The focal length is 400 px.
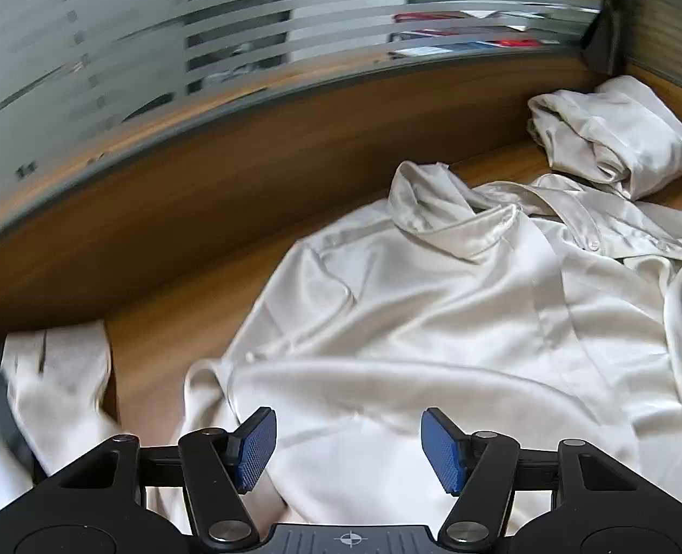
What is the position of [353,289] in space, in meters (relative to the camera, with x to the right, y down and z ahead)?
(0.009, 0.009, 0.305)

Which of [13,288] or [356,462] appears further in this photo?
[13,288]

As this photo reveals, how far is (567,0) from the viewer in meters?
0.398

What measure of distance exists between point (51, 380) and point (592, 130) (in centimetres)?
56.7

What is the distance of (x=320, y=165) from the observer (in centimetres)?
38.6

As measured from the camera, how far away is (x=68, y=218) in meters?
0.288

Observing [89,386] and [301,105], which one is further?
[301,105]

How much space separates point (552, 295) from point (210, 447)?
276 mm

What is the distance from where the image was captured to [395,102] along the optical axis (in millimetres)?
386

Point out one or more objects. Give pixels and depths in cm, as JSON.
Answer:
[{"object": "cream satin shirt", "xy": [463, 330], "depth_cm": 27.4}, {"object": "wooden desk", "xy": [161, 330], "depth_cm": 32.0}, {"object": "wooden back wall", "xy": [193, 200], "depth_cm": 34.3}, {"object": "folded cream garment", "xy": [620, 135], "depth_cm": 36.3}]

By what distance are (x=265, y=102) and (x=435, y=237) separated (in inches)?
7.35

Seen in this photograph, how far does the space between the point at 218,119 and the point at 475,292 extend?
0.827 ft

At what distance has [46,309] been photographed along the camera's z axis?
31.2cm

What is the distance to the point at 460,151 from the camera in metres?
0.459

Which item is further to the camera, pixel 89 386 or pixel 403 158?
pixel 403 158

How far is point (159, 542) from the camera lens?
50 mm

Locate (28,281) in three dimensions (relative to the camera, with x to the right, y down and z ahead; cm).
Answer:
(-28.4, -0.4, 29.0)

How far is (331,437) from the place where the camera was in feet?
0.743
